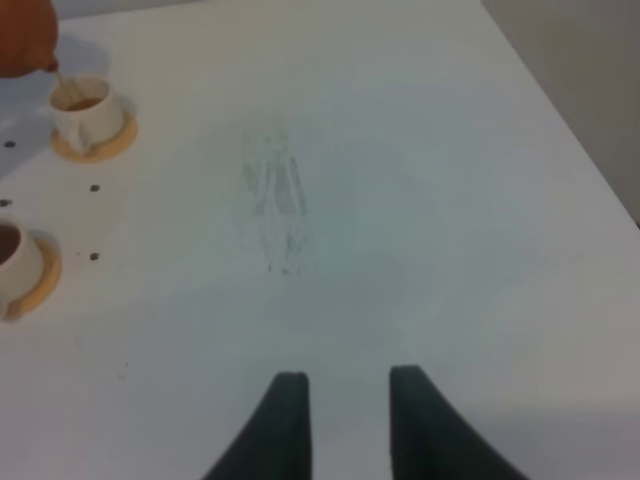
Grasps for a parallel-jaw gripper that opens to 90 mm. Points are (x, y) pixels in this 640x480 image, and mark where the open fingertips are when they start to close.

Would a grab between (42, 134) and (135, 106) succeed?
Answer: Yes

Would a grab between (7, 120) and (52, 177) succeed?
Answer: No

